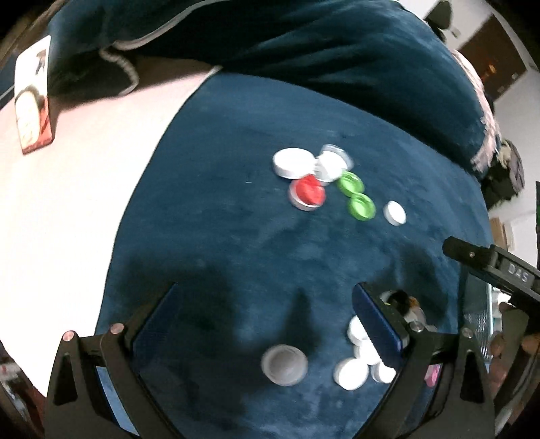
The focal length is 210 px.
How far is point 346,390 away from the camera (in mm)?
143

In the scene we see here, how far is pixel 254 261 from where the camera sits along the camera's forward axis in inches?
6.77

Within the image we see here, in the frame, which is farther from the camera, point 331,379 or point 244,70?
point 244,70

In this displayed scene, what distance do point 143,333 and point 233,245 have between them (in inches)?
4.46

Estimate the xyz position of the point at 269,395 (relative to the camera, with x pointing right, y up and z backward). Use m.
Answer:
(0.000, -0.139, -0.127)

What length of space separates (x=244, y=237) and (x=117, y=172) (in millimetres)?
143

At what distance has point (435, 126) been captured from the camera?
0.367m

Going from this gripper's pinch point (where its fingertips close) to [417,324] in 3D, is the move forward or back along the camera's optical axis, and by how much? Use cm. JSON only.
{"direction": "back", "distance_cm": 6.4}

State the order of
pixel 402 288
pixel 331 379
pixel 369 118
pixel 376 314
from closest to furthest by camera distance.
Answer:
pixel 376 314 → pixel 331 379 → pixel 402 288 → pixel 369 118

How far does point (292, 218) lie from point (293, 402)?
0.567 feet

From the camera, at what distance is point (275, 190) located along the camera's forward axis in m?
0.207

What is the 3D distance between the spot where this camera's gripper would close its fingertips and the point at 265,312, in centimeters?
4.4

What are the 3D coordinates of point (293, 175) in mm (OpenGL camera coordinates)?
(25, 50, -205)

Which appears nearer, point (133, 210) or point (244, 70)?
point (133, 210)

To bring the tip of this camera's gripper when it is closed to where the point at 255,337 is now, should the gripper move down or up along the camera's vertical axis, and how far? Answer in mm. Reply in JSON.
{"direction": "down", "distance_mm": 54}

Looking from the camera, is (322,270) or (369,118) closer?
(322,270)

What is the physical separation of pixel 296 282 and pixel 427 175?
40.7 cm

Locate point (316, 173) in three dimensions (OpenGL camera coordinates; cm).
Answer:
(5.3, 5.7, -22.2)

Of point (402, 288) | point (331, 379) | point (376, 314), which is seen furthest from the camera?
point (402, 288)

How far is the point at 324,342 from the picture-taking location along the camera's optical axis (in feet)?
0.522

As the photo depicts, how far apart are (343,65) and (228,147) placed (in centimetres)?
27.9

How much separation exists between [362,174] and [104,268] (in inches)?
12.56

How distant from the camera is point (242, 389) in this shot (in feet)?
0.408

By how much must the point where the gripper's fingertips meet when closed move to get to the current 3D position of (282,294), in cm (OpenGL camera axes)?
(1.1, -2.4, -3.6)

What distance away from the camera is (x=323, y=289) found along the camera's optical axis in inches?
7.08

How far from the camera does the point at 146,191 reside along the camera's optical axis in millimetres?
165

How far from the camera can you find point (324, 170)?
0.219 m
